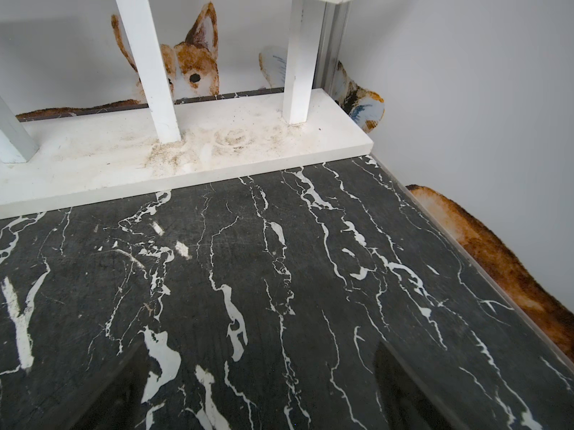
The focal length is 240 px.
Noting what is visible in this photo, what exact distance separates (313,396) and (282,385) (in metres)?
0.096

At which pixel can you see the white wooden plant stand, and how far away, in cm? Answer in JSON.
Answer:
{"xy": [153, 156], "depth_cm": 25.2}

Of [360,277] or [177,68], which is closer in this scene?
[360,277]

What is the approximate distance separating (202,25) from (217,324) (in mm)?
388

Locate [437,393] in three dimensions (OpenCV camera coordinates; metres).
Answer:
(0.040, 0.045, 0.069)

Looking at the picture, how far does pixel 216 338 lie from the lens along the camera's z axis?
15.9cm

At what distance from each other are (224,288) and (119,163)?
176 mm

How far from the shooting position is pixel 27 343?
0.468ft

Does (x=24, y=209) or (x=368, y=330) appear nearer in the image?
(x=368, y=330)

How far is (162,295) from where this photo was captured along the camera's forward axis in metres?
0.173

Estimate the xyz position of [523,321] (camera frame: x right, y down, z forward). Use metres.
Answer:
(0.171, 0.072, 0.192)

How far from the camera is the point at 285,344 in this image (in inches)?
6.39

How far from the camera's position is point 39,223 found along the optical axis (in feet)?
0.660

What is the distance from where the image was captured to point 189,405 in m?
0.135

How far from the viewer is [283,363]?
0.155 metres

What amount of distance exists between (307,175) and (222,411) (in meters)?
0.236

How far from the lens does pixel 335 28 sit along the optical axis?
38.7cm

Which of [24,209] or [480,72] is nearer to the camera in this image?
[24,209]
